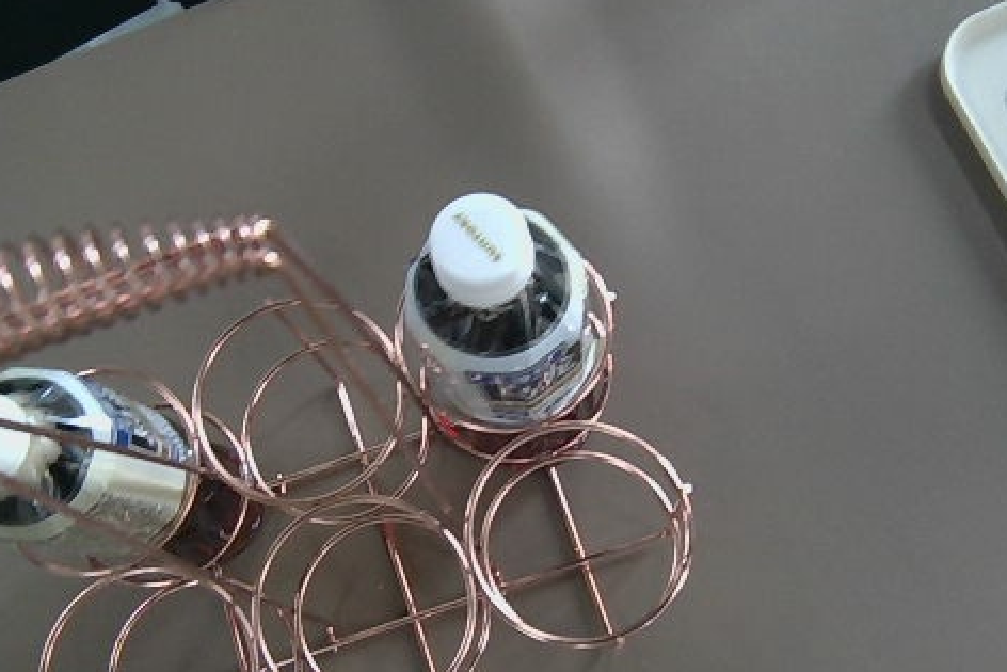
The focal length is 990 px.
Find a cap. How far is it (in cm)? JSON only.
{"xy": [478, 233], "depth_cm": 29.3}
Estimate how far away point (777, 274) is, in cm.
50.7
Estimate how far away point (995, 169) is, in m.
0.498
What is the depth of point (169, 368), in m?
0.526
